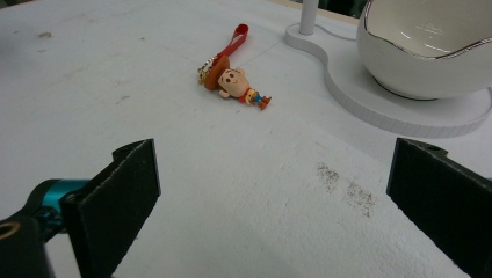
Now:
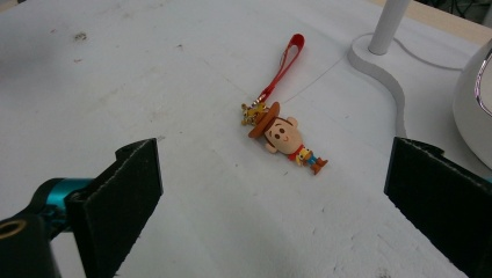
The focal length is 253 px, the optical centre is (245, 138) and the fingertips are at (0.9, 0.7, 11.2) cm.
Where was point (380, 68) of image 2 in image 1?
[309, 42]
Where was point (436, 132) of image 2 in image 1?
[354, 76]
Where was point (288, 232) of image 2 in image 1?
[242, 148]
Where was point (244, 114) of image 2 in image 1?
[200, 75]
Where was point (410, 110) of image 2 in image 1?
[332, 64]
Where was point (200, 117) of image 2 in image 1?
[161, 82]
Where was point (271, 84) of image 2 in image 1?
[222, 51]
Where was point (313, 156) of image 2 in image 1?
[259, 96]
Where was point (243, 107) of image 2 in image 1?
[199, 71]
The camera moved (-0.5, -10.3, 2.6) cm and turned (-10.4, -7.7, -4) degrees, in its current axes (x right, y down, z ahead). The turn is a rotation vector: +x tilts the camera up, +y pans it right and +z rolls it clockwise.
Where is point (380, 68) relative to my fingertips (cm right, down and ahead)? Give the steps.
In image 1: (309, 42)
Lens distortion: small
Without the rotation = (309, 42) rotated by (10.4, 7.7, 4) degrees = (364, -15)
Parallax in y = -15 - 68 = -83 px
Pixels from centre = -15 - 138 = -153 px
Depth = (focal length * move down - pixels from centre * move ahead) / parallax = (253 * (-10.3) - (-153) * 2.6) / (-83) = (-2605.9 - (-397.8)) / (-83) = -2208.1 / (-83) = 26.6 cm
Right of the camera = (x - centre x) * depth / focal length = (380 - 245) * 26.6 / 253 = 14.2 cm
Down from the camera = (y - centre y) * depth / focal length = (68 - 138) * 26.6 / 253 = -7.4 cm
From the fingertips = (right, down, depth) - fingertips = (14.2, -7.4, 26.6) - (0.9, 0.7, 11.2) = (13.3, -8.1, 15.4) cm
Is that point where the fingertips would close? no
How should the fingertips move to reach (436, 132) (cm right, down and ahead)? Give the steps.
In image 1: (354, 76)
Lens distortion: small
Without the rotation = (354, 76) rotated by (10.4, 7.7, 4) degrees = (413, 28)
Parallax in y = 28 - 132 = -104 px
Pixels from centre = 28 - 138 = -110 px
Depth = (focal length * move down - pixels from centre * move ahead) / parallax = (253 * (-10.3) - (-110) * 2.6) / (-104) = (-2605.9 - (-286)) / (-104) = -2319.9 / (-104) = 22.3 cm
Right of the camera ≈ 17.0 cm
Down from the camera ≈ -0.5 cm
From the fingertips = (right, down, depth) - fingertips = (17.0, -0.5, 22.3) - (0.9, 0.7, 11.2) = (16.1, -1.2, 11.1) cm
Is that point where the fingertips would close? no
